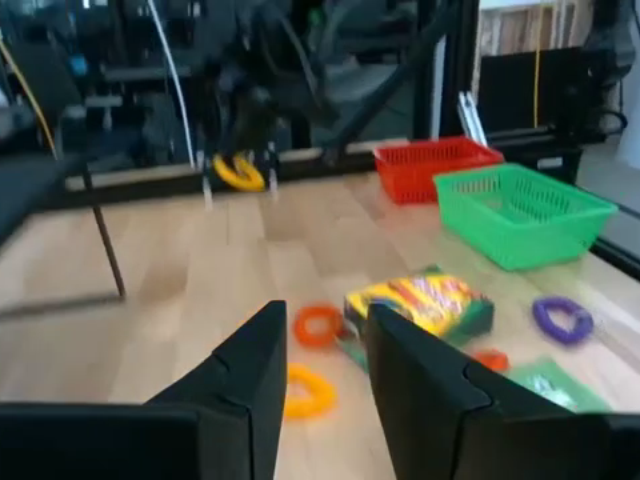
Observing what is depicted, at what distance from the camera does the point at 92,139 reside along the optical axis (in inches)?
100.44

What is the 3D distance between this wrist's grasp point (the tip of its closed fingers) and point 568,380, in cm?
25.0

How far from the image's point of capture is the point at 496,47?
324.3cm

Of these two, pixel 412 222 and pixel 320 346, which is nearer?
pixel 320 346

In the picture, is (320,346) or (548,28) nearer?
(320,346)

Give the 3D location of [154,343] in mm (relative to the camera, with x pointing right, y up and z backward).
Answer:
(-149, -93, -374)

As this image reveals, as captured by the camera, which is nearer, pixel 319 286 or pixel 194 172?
pixel 319 286

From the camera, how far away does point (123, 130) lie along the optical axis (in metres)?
2.735

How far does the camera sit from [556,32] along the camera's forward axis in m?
3.135

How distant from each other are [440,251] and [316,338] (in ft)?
0.669

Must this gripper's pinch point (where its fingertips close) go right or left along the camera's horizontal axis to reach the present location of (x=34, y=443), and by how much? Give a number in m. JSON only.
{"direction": "left", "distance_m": 0.025}

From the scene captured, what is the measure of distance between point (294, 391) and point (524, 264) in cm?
27.6

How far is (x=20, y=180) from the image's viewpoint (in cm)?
30.4

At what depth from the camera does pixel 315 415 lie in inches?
11.74

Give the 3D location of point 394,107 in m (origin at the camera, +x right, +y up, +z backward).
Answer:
(0.130, 0.236, -0.785)

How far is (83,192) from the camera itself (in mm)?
681

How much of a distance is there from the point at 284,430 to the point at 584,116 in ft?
2.533

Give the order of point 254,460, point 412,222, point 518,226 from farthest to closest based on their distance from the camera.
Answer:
point 412,222
point 518,226
point 254,460

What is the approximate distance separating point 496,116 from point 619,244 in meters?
2.966

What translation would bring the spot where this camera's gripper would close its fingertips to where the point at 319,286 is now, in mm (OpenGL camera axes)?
(-2, -27, -338)

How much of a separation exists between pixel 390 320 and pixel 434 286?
0.990 ft

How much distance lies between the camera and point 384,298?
0.371m

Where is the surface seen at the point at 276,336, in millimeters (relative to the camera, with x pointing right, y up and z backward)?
(-9, -19, -84)

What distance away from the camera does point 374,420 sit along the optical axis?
0.950 ft

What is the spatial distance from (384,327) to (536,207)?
501mm

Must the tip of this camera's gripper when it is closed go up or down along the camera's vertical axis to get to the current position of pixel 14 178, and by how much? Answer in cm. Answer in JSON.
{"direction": "up", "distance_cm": 6.8}

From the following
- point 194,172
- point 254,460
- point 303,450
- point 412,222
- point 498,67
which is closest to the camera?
point 254,460
